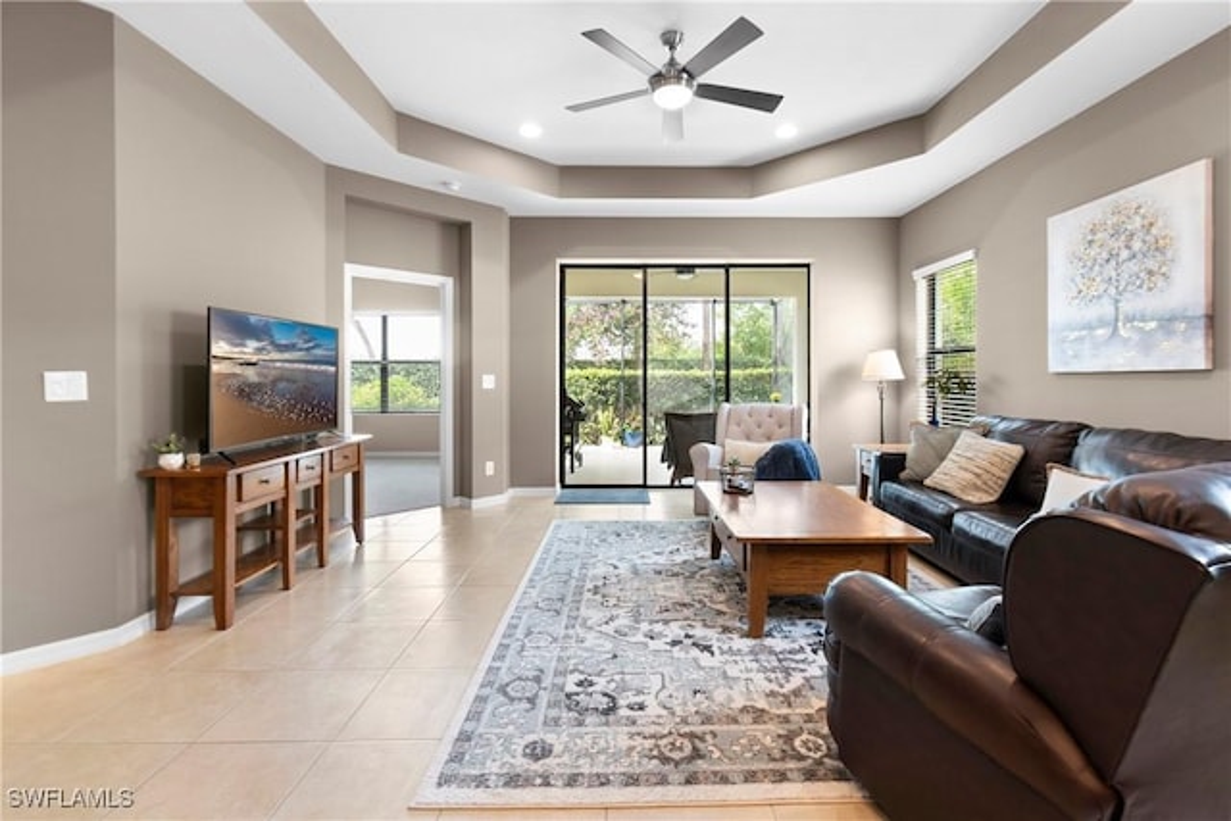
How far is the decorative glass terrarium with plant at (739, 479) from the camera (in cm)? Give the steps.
Edge pixels: (737, 459), (738, 495)
Actual size ≈ 21.9 cm
Apparent size = sqrt((738 - 737)^2 + (495 - 459)^2) = 36 px
Focal length ≈ 570 px
Depth = focal length * actual size / apparent size = 570 * 21.9 / 36 = 346.8 cm
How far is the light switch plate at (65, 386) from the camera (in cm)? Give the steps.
Edge pixels: (43, 386), (88, 386)
Actual size ≈ 20.1 cm
Apparent size = 88 - 43 = 45 px
Depth = focal length * actual size / apparent size = 570 * 20.1 / 45 = 254.6 cm
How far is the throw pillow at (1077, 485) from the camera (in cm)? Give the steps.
Edge pixels: (1045, 482), (1108, 482)
Actual size ≈ 30.5 cm
Apparent size = 1108 - 1045 = 63 px
Depth = focal length * actual size / apparent size = 570 * 30.5 / 63 = 276.0 cm
